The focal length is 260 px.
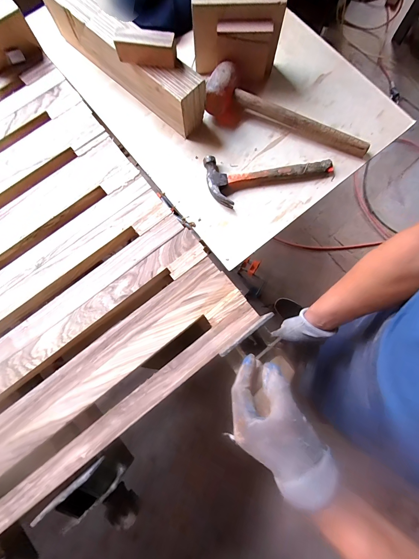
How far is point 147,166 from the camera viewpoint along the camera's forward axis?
2.030 feet

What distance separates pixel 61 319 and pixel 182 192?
14.51 inches

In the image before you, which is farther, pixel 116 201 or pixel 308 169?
pixel 308 169

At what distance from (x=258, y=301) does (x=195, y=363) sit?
33.39 inches

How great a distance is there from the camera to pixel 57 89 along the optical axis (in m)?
0.56

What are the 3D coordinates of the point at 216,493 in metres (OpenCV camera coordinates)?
(0.032, 1.011, 1.213)

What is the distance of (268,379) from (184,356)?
185 mm

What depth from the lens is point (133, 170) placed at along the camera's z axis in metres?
0.54

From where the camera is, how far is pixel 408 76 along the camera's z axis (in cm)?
153.0

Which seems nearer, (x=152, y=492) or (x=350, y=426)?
(x=350, y=426)

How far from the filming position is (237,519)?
1.19 m

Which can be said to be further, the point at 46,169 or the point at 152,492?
the point at 152,492

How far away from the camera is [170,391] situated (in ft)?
1.51

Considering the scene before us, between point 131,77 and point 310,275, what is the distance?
113.4cm

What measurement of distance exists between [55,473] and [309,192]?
75.2 centimetres

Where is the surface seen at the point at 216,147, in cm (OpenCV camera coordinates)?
(1.7, -31.5, 62.1)

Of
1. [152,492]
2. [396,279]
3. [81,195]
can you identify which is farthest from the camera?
[152,492]

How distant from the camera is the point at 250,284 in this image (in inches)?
48.22

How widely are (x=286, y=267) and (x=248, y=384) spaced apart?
1114mm

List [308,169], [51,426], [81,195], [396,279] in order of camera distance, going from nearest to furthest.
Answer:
[396,279]
[51,426]
[81,195]
[308,169]

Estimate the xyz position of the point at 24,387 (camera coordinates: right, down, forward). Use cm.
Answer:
(-36.0, 21.0, 50.2)

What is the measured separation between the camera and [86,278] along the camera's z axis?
19.52 inches

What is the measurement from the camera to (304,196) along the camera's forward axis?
1.992 ft
